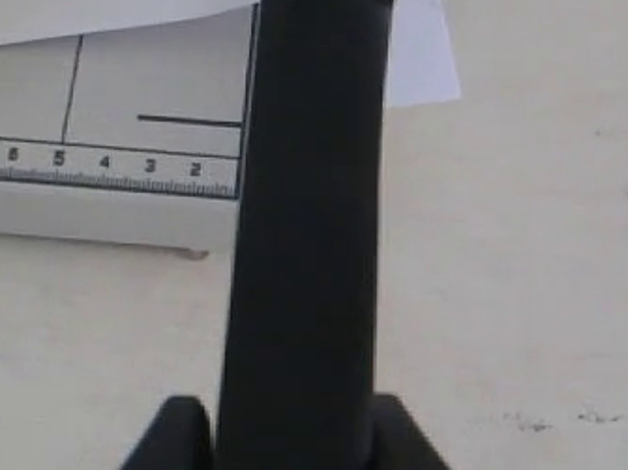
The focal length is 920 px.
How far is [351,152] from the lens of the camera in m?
0.10

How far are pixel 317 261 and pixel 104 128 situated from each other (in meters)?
0.12

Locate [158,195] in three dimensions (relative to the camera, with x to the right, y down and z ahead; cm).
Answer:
(-3.4, -0.9, 20.2)

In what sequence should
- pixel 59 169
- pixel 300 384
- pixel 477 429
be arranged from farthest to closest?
pixel 477 429, pixel 59 169, pixel 300 384

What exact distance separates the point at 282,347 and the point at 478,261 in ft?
0.51

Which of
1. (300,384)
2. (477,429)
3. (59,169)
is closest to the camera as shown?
(300,384)

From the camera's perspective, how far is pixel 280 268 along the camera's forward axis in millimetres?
94

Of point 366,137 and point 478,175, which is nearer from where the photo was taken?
point 366,137

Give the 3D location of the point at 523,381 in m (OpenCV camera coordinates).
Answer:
(0.052, 0.036, 0.233)

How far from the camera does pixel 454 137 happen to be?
25.2 cm

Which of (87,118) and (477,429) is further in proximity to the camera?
(477,429)

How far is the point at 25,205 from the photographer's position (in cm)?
20.9

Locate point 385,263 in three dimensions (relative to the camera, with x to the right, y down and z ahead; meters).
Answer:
(0.018, 0.007, 0.240)

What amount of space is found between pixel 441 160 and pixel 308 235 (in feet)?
0.53

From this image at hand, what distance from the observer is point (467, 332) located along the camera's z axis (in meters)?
0.23

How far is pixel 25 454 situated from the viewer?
0.22m

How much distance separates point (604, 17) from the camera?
26.7 centimetres

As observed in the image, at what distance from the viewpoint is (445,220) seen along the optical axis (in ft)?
0.80

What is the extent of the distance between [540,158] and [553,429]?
0.07 metres

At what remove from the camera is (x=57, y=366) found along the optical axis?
22.6 cm

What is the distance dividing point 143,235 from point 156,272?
15 mm

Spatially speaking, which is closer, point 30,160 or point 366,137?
point 366,137

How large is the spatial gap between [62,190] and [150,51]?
3.8 centimetres
